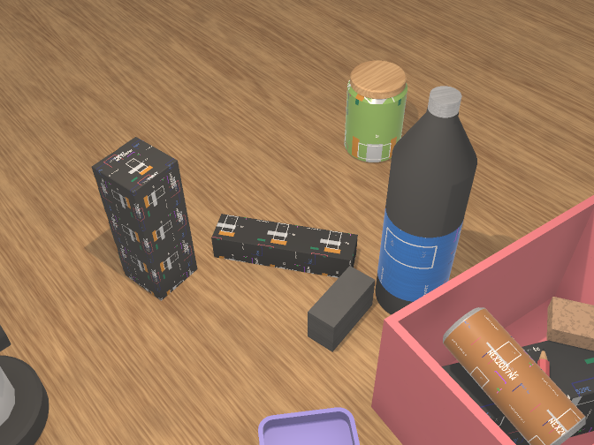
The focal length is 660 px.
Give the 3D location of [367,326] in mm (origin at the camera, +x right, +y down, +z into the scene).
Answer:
(88, 130, 835)

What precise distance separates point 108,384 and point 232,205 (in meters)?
0.326

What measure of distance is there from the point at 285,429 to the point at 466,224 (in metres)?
0.404

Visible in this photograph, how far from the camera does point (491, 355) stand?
1.998ft

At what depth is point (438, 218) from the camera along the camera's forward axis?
2.318 ft

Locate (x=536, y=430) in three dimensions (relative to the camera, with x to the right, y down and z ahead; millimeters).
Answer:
(207, 180, 584)

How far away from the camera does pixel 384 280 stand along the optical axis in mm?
819

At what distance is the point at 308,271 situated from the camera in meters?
0.892

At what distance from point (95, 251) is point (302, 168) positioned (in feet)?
1.114

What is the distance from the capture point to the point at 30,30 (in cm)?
134.5

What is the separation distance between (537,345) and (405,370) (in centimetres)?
15.3

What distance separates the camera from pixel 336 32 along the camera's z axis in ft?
4.332

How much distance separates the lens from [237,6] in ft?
4.587

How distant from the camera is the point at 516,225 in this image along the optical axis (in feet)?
3.124

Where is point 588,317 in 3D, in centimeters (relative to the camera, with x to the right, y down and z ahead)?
(29.8, 9.7, 69.3)

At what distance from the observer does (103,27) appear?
1.347m
